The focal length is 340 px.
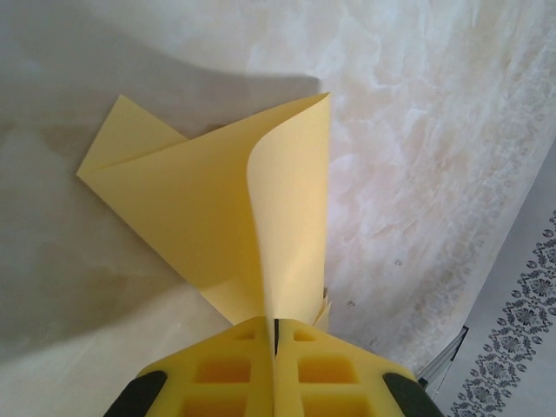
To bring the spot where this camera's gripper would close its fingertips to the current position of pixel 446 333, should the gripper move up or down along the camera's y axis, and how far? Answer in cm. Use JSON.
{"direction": "down", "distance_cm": 14.4}

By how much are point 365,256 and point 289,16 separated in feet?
0.43

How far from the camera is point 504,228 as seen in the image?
19.68 inches

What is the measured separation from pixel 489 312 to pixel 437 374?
0.503 ft

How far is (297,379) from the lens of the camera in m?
0.06

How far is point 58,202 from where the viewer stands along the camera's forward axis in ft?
0.23

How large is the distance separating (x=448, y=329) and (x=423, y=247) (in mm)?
311

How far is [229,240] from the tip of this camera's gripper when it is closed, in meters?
0.03

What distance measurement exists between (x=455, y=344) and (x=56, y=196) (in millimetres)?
699

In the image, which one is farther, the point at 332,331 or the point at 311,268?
the point at 332,331

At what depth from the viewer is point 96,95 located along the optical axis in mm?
68

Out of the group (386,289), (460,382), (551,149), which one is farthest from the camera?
(460,382)

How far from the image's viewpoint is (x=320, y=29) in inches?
4.02

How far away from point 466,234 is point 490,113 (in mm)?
138

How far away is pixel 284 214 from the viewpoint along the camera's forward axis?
11.9 centimetres

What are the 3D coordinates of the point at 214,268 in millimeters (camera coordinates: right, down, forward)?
(-17, 16, 100)

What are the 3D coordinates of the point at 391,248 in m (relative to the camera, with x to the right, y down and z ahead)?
(0.074, 0.023, 0.211)

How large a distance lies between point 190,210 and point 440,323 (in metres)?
0.44

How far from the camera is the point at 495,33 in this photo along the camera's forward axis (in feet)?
0.64

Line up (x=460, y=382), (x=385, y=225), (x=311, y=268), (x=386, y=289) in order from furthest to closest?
1. (x=460, y=382)
2. (x=386, y=289)
3. (x=385, y=225)
4. (x=311, y=268)

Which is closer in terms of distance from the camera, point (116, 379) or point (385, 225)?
point (116, 379)

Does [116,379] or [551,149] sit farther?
[551,149]

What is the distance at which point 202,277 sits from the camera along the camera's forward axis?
10.2 cm

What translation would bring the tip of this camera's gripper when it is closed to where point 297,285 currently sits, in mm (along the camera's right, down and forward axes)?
(10, -3, 52)

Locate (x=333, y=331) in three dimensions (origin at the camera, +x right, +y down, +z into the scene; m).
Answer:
(0.035, 0.070, 0.198)

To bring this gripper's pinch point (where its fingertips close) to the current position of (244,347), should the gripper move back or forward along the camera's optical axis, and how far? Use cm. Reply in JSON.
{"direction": "back", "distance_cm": 2.0}

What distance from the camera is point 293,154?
4.29 inches
